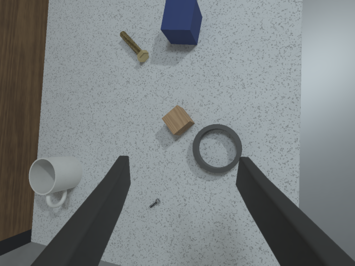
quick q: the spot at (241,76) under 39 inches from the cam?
Yes.
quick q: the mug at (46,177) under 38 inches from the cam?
Yes.
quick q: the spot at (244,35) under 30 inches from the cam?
Yes.
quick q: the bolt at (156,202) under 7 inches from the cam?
No.
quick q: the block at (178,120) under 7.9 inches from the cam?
No.
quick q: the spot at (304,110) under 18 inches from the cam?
No.
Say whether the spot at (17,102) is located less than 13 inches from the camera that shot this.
No.
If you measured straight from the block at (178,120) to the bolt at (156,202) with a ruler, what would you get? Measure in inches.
Around 7.1 inches.
